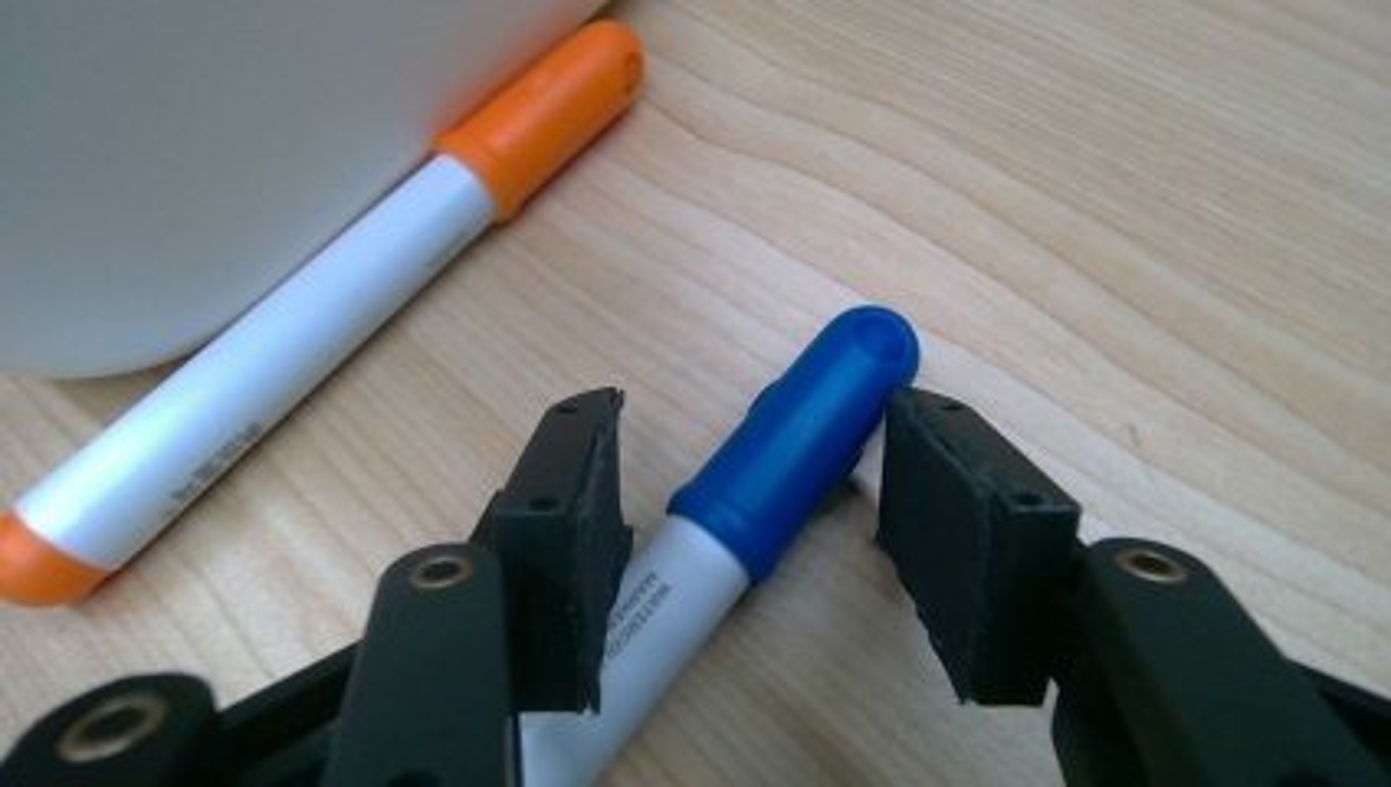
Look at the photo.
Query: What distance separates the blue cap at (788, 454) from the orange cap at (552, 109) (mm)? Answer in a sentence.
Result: Measured point to point, the blue cap at (788, 454) and the orange cap at (552, 109) are 77 mm apart.
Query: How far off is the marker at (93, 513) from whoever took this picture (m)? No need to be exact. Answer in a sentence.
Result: The estimated depth of the marker at (93, 513) from the camera is 0.10 m.
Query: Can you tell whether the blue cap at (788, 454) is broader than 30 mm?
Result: no
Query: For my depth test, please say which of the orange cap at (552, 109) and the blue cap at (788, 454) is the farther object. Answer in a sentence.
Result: Measured from the camera, the farther of the orange cap at (552, 109) and the blue cap at (788, 454) is the orange cap.
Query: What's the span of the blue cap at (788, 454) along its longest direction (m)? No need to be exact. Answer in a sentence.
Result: The span of the blue cap at (788, 454) along its longest direction is 0.04 m.
